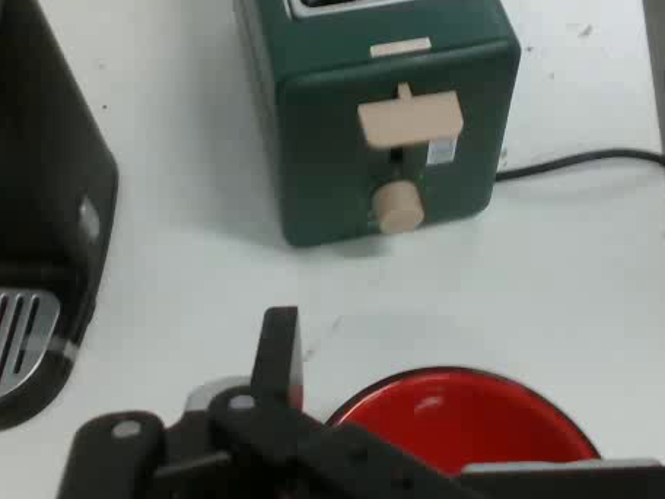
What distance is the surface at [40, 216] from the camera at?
around 47.9 centimeters

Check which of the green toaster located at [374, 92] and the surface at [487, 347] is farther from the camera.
the surface at [487, 347]

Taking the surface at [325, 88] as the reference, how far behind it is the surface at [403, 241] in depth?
around 13.8 centimeters

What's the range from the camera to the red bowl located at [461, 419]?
around 48.8 centimeters

